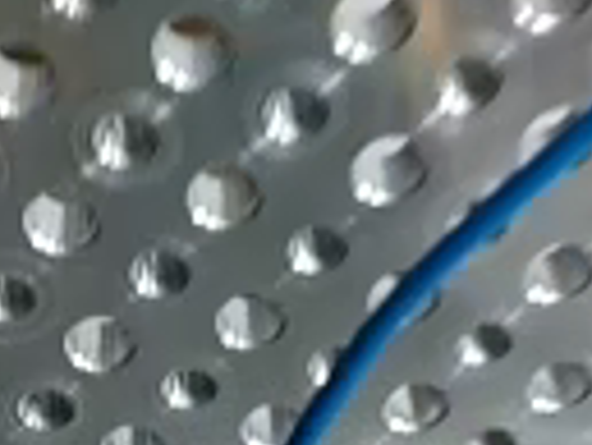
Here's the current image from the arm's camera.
**Question:** What's the depth to the surface at (89, 162), in cm?
**Answer:** 16.2 cm.

**Question:** How much is the distance from the surface at (520, 139) to the surface at (176, 240), in cm?
**Answer:** 4.3 cm.

**Question:** Camera-to-surface at (520, 139) range, in cm?
**Answer:** 16.5 cm.

**Question:** Camera distance of the surface at (176, 240), in cm?
**Answer:** 16.9 cm.

**Question:** How far from the camera would you say the surface at (162, 305) is, in cm?
**Answer:** 17.5 cm.

**Question:** What's the camera depth reading for the surface at (392, 116), in cm?
**Answer:** 16.1 cm.

